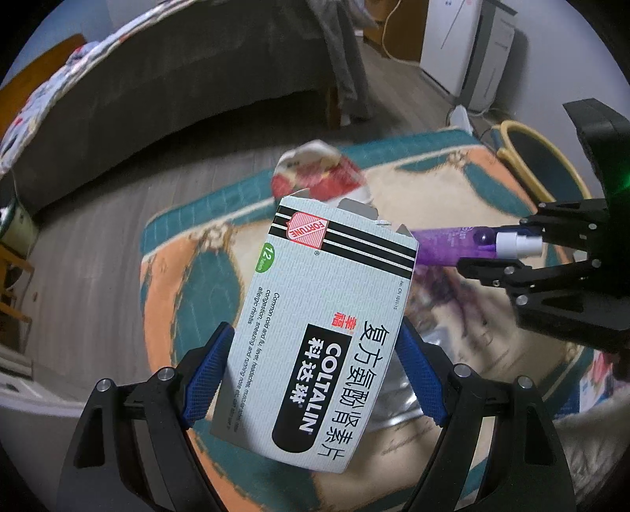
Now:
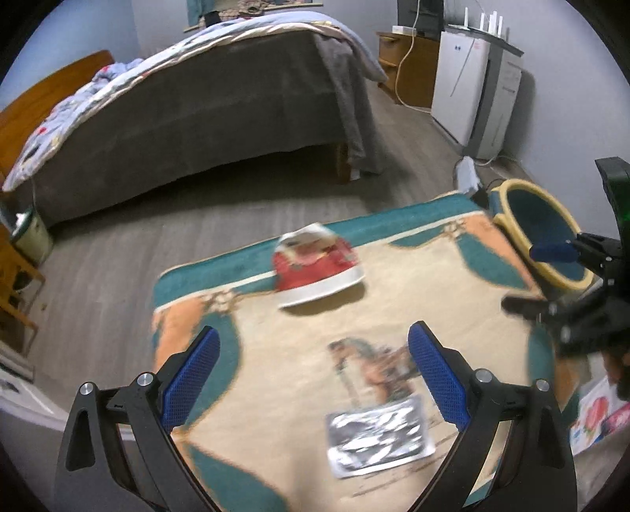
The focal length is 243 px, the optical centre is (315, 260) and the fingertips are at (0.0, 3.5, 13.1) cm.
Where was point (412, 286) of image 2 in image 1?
[423, 210]
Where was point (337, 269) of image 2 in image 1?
[343, 190]
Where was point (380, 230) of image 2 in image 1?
[385, 155]
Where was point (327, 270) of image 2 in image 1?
[332, 191]
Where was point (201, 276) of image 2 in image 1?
[191, 214]
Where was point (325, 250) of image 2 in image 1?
[329, 169]
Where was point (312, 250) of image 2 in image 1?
[314, 170]
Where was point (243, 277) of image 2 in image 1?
[238, 208]
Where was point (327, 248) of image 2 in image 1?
[331, 167]
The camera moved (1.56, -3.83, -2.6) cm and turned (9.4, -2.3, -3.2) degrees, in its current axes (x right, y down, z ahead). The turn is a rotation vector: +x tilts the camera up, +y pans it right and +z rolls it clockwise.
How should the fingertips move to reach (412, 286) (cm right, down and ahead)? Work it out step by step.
Match in image 1: (423, 210)
Lens distortion: too large to triangulate
Depth by eye ≈ 26.9 cm
Right of the camera ≈ 11.4 cm
Down from the camera ≈ 3.1 cm
From the fingertips = (right, down, depth) - fingertips = (11.4, 3.1, 26.9) - (0.0, 3.5, 13.1) = (11.4, -0.4, 13.8) cm
If I closed now, would that point be between the fingertips? no
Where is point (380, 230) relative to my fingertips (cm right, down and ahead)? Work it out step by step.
Match in image 1: (385, 155)
Lens distortion: too large to triangulate
Depth by eye ≈ 30.7 cm
Right of the camera ≈ 8.5 cm
Down from the camera ≈ -3.8 cm
From the fingertips = (right, down, depth) - fingertips = (8.5, -3.8, 30.7) - (0.0, 3.5, 13.1) = (8.5, -7.3, 17.6) cm
If I closed now, would that point be between the fingertips? no
